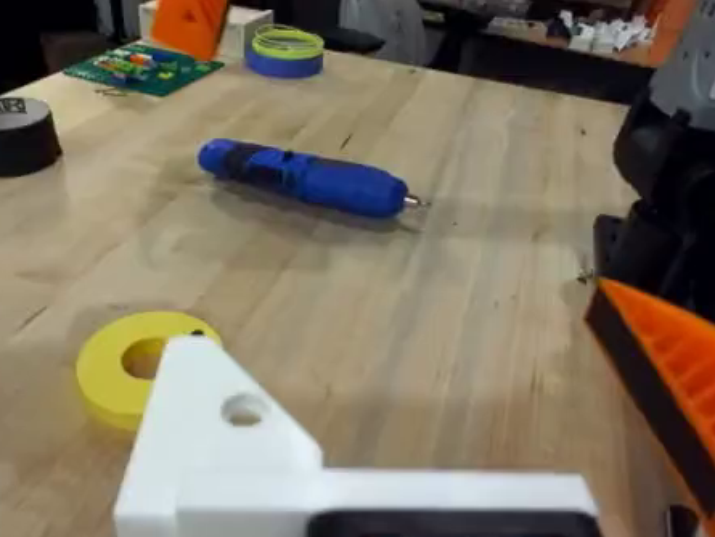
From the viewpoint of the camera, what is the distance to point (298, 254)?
0.49m

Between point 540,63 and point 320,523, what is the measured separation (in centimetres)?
187.8

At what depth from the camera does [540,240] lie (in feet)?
1.84

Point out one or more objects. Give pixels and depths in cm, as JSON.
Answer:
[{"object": "blue screwdriver", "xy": [309, 176], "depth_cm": 53.6}, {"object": "bare white holder", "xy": [228, 439], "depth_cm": 12.3}]

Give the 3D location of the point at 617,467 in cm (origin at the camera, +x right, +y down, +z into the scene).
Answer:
(15.3, 11.7, 35.8)

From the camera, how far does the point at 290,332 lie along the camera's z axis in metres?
0.41

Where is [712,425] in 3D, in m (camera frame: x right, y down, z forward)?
(0.089, 0.039, 0.154)

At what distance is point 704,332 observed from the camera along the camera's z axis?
183 millimetres

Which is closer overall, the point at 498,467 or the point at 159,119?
the point at 498,467

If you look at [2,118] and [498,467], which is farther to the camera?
[2,118]

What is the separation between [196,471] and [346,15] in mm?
1590

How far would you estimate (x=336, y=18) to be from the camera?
4.993ft

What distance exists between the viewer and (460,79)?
931 millimetres

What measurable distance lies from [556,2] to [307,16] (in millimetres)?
738

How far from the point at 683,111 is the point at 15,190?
21.33 inches

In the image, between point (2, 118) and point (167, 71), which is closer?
point (2, 118)

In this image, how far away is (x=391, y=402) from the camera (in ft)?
1.23

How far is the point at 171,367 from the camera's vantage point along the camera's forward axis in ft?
0.47
